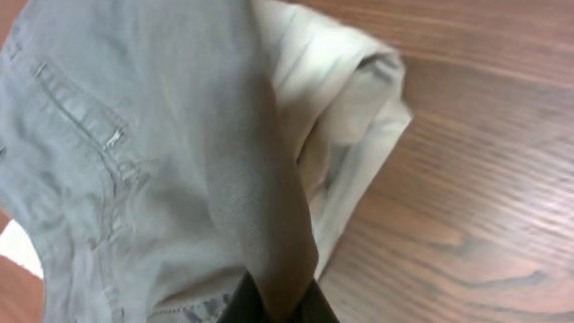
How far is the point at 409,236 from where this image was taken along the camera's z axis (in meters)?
0.193

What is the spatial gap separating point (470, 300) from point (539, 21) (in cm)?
15.4

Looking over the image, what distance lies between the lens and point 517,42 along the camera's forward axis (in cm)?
17.4

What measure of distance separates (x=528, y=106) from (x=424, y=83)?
5.4 centimetres

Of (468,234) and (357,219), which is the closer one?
(468,234)

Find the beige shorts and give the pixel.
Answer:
(349, 98)

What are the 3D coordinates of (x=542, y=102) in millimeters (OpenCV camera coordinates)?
(133, -31, 169)

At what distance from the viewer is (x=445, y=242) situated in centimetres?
18.6

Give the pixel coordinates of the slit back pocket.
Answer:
[80, 119]

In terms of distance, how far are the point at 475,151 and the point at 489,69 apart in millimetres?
46

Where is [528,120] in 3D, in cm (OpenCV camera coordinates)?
(12.8, -2.1, 17.1)

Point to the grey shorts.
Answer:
(141, 129)

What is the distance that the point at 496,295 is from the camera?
17.5 centimetres

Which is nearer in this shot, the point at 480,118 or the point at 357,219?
the point at 480,118

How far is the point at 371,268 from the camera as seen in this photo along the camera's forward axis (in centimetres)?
20.2

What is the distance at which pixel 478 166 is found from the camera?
0.180 meters

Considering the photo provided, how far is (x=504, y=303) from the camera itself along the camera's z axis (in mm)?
173

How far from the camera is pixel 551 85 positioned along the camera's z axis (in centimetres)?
16.7

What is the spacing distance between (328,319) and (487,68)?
0.177 metres

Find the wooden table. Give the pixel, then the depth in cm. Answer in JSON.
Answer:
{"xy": [500, 199], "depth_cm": 17.5}
